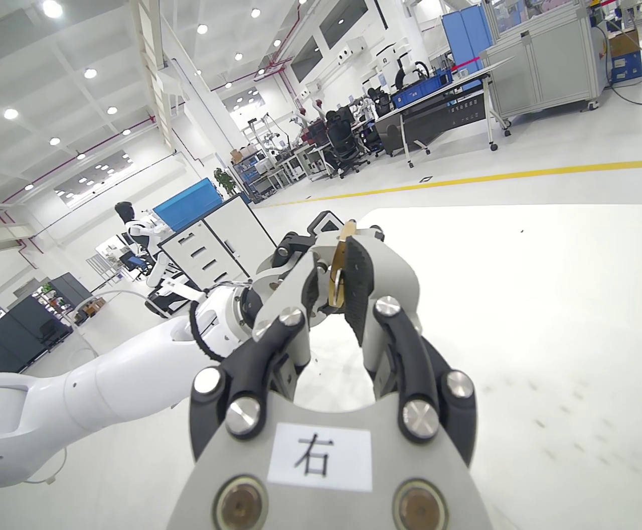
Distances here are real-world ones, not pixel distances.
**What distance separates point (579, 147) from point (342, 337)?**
~235.6 centimetres

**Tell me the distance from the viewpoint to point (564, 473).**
~15.3 centimetres

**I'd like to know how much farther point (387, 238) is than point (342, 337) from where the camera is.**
~16.7 centimetres

